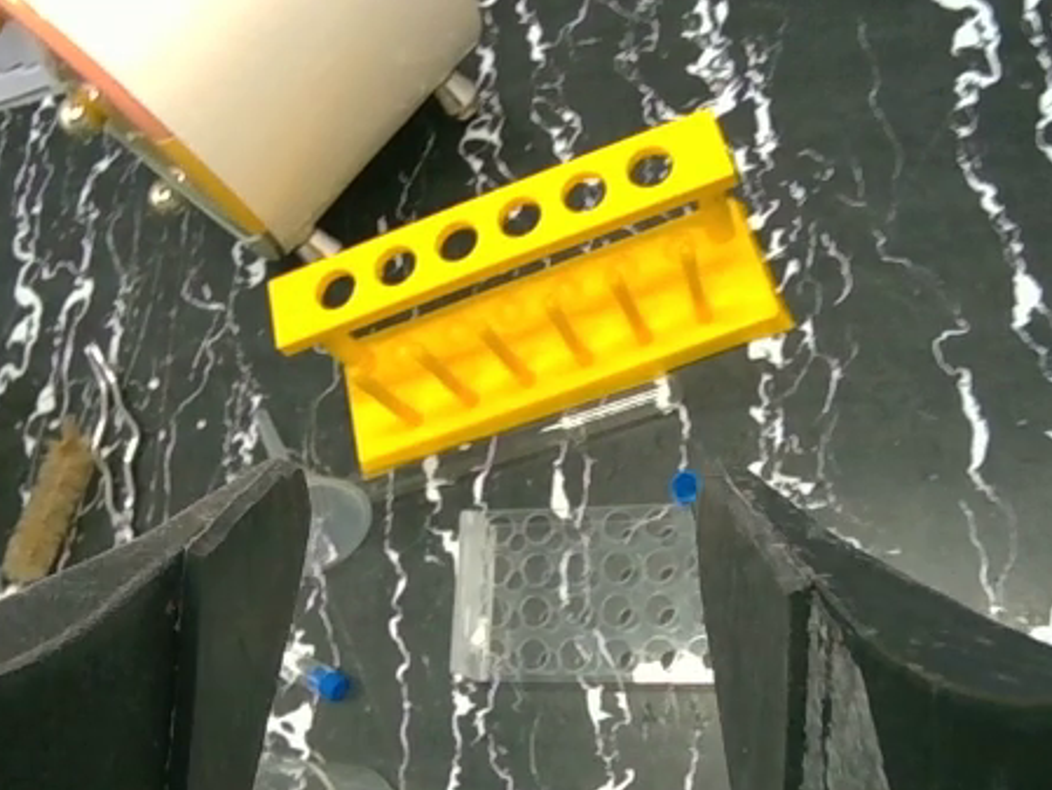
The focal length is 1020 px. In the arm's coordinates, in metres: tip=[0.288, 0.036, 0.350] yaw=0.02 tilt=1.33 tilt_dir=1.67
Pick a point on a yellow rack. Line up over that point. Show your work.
Yellow rack: pixel (687, 310)
Going straight down, the gripper lands at: (774, 720)
Error right in the image ≈ -0.020 m
Error up in the image ≈ 0.195 m
Image right, in the arm's axes = (cos(yaw), sin(yaw)) = (cos(0.02), sin(0.02)) = (1.000, 0.020)
Image up, in the arm's axes = (-sin(yaw), cos(yaw)) = (-0.020, 1.000)
Move = error right × image right + error up × image up = -0.020 × (1.000, 0.020) + 0.195 × (-0.020, 1.000) = (-0.024, 0.195) m
Target = tip + move = (0.288, 0.036) + (-0.024, 0.195) = (0.264, 0.231) m
Distance to move = √((-0.024)² + 0.195²) = 0.196 m
Lined up before the move (within 0.02 m)? 0.196 ≥ 0.02, so no
